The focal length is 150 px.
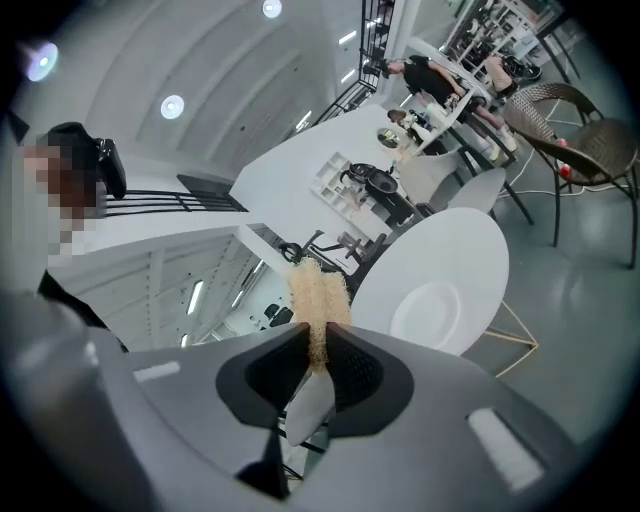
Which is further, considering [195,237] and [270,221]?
[270,221]

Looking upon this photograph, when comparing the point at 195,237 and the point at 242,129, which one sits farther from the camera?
the point at 242,129

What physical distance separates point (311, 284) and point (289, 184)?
3.299 m

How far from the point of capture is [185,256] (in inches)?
80.29

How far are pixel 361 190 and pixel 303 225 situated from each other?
1.374m

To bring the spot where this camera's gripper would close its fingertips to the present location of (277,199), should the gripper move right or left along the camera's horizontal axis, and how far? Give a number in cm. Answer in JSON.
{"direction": "left", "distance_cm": 90.8}

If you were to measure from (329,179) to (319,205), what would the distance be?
55.7 cm

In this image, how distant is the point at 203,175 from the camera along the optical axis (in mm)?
3437

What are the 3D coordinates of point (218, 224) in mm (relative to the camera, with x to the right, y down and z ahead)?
(-1677, -442, 2237)

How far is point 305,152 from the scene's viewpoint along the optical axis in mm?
2803

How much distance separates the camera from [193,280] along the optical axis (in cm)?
253.2

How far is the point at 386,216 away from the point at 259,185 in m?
2.778

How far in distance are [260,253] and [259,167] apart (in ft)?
6.616

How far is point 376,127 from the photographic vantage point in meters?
2.442

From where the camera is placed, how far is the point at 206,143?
3251 millimetres

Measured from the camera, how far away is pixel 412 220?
2142 millimetres

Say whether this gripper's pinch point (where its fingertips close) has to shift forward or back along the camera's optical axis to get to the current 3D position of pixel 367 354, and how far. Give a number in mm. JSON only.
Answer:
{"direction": "back", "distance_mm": 41}

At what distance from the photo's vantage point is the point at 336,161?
2.722 meters

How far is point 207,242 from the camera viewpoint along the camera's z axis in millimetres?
2360

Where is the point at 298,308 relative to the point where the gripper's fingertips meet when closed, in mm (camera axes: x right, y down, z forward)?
(-10, -6, 13)

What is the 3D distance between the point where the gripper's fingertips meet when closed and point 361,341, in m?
0.043

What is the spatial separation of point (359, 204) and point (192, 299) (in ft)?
11.587

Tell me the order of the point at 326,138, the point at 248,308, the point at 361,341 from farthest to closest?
the point at 248,308 → the point at 326,138 → the point at 361,341

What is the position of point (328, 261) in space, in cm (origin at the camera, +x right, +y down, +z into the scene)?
(12.4, 14.1, 202.8)

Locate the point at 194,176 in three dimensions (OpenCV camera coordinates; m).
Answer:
(-3.416, -2.043, 3.210)

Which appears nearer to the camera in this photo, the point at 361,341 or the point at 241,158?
the point at 361,341

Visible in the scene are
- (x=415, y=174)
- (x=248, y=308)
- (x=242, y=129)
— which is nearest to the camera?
(x=415, y=174)
